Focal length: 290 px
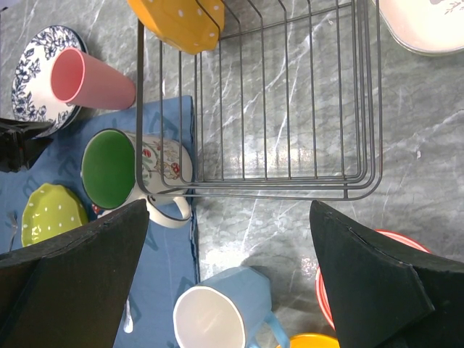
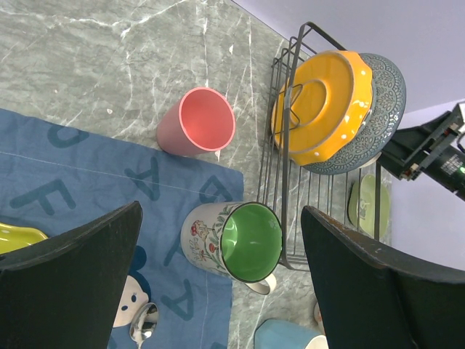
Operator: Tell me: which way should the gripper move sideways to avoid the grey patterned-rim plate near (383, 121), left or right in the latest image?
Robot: Left
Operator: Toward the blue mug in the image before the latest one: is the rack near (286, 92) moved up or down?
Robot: Down
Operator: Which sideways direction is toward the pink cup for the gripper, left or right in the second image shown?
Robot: Left
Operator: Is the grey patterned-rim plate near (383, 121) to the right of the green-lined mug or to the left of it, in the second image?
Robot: Right
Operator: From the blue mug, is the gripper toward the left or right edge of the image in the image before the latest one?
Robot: Right
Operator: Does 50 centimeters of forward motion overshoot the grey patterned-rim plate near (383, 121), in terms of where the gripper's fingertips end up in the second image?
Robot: Yes
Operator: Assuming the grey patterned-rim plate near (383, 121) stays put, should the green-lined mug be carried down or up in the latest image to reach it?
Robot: Up
